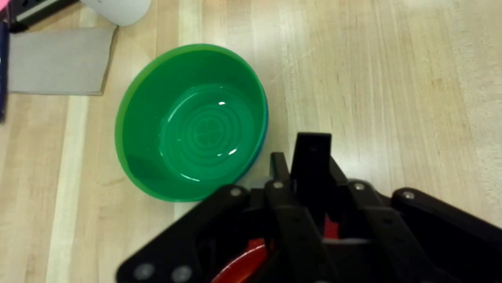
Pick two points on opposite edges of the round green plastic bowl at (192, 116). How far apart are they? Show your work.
Actual size ≈ 12.5 cm
Edges: (119, 158), (262, 86)
Size in pixels = √((262 - 119)² + (158 - 86)²) = 160 px
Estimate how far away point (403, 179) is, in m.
0.217
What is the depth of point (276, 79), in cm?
26.4
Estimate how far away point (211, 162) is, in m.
0.249
